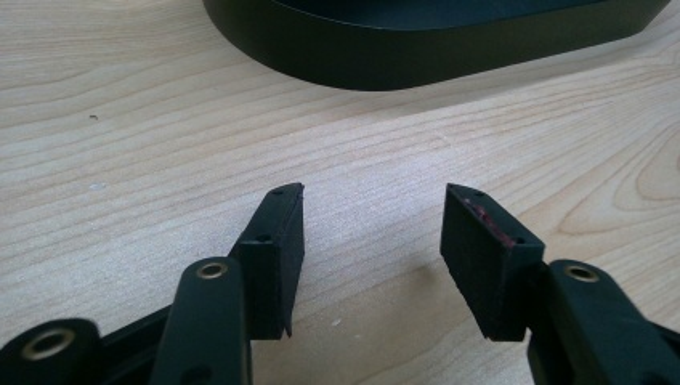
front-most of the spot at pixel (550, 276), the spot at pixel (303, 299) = spot at pixel (550, 276)
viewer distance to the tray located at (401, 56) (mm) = 137
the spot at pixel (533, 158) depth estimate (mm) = 143
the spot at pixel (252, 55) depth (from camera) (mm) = 149
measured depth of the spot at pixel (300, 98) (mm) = 142
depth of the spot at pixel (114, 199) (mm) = 109
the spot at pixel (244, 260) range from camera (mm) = 69
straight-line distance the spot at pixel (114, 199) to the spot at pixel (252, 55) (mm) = 80
